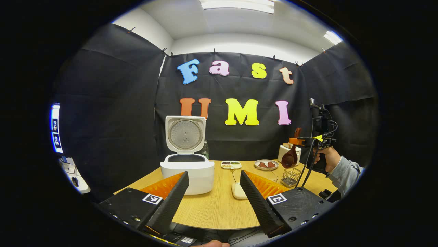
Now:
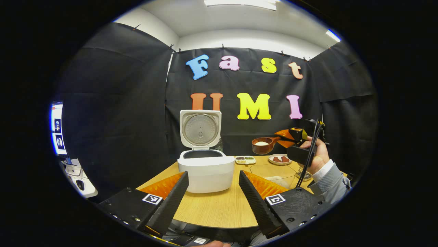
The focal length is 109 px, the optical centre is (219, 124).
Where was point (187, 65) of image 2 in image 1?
[178, 69]
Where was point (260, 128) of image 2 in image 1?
[248, 133]
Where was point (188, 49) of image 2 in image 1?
[180, 54]
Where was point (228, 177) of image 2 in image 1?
[211, 180]
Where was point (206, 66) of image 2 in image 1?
[197, 71]
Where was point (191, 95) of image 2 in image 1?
[180, 99]
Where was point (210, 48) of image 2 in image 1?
[201, 53]
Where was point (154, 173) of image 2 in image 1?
[143, 175]
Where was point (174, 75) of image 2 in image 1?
[164, 79]
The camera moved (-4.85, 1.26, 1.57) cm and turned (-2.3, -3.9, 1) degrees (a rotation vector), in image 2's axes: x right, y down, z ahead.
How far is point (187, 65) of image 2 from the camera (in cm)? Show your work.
Same point in image 1: (178, 69)
Lens distortion: too large to triangulate
Estimated depth ≈ 104.9 cm
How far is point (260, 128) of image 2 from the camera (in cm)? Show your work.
Same point in image 1: (248, 133)
Lens distortion: small
Corrected for the turn = (248, 133) rotated by (2.3, 3.9, -1) degrees = (256, 128)
Parallax in x = 256 - 260 = -4 px, too small to triangulate
Estimated depth ≈ 100.4 cm
